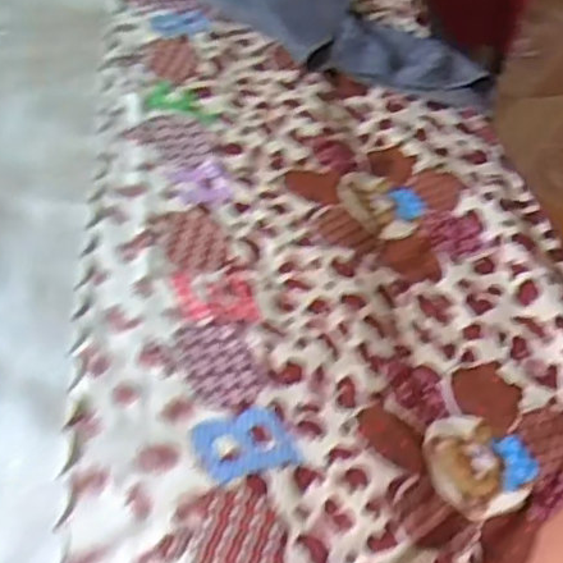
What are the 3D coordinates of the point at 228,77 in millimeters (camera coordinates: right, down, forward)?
(-62, -238, 904)

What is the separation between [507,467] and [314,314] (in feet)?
0.678

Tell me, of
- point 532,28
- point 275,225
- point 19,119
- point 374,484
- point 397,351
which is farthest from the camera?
point 532,28

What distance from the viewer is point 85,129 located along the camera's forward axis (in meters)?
0.839

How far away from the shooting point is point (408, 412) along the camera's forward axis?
2.141 ft

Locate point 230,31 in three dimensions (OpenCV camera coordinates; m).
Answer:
(-0.063, -0.312, 0.964)

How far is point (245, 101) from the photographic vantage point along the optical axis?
87.9 centimetres

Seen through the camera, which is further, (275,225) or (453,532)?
(275,225)

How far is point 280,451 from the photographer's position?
612 millimetres

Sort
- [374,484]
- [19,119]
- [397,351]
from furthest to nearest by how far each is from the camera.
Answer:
[19,119] → [397,351] → [374,484]

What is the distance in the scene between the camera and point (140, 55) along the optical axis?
910 millimetres

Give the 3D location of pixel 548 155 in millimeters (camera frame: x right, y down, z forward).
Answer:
(614, -289, 1757)

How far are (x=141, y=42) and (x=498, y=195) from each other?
1.492ft

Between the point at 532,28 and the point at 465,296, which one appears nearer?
the point at 465,296

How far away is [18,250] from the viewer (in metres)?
0.735

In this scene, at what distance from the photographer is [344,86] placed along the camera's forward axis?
93.3cm

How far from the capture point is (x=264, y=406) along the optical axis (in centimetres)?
63.9

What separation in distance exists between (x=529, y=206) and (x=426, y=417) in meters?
0.274

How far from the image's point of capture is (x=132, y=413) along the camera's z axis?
630 millimetres

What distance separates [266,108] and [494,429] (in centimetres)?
43.6

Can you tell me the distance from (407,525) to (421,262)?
0.886 ft

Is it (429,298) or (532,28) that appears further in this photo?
(532,28)

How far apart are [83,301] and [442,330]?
0.320 meters
